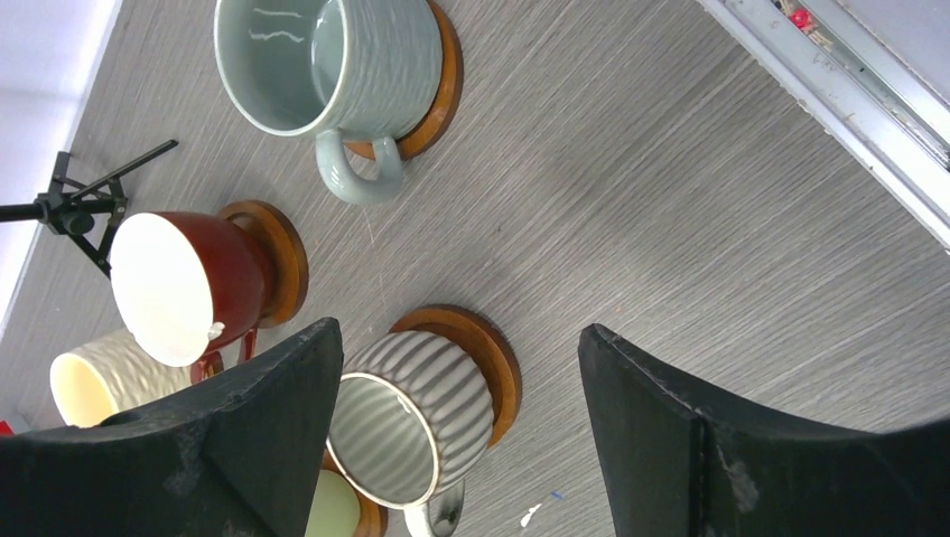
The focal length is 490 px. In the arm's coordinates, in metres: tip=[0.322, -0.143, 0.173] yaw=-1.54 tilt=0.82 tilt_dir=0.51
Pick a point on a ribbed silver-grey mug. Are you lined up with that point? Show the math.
Ribbed silver-grey mug: at (430, 392)
Spot straight below the gripper: (582, 264)
Gap right in the image ~ -0.065 m
Gap up in the image ~ -0.066 m
Image right, in the arm's axes = (cos(yaw), sin(yaw)) = (cos(-1.54), sin(-1.54)) = (0.031, -1.000)
Image up, in the arm's axes = (-sin(yaw), cos(yaw)) = (1.000, 0.031)
Move = gap right * image right + gap up * image up = -0.065 * (0.031, -1.000) + (-0.066) * (1.000, 0.031) = (-0.068, 0.063) m
New position = tip + move = (0.322, -0.143) + (-0.068, 0.063) = (0.254, -0.080) m
Length of the move = sqrt((-0.068)**2 + 0.063**2) = 0.093 m
Lined up (within 0.02 m)? 0.093 >= 0.02, so no
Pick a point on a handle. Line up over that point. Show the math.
Handle: at (361, 190)
Spot straight below the gripper: (582, 264)
Gap right in the image ~ -0.105 m
Gap up in the image ~ 0.044 m
Image right, in the arm's axes = (cos(yaw), sin(yaw)) = (cos(-1.54), sin(-1.54)) = (0.031, -1.000)
Image up, in the arm's axes = (-sin(yaw), cos(yaw)) = (1.000, 0.031)
Move = gap right * image right + gap up * image up = -0.105 * (0.031, -1.000) + 0.044 * (1.000, 0.031) = (0.041, 0.106) m
New position = tip + move = (0.322, -0.143) + (0.041, 0.106) = (0.363, -0.037) m
Length of the move = sqrt(0.041**2 + 0.106**2) = 0.114 m
Lined up to begin with (within 0.02 m)? 0.114 >= 0.02, so no
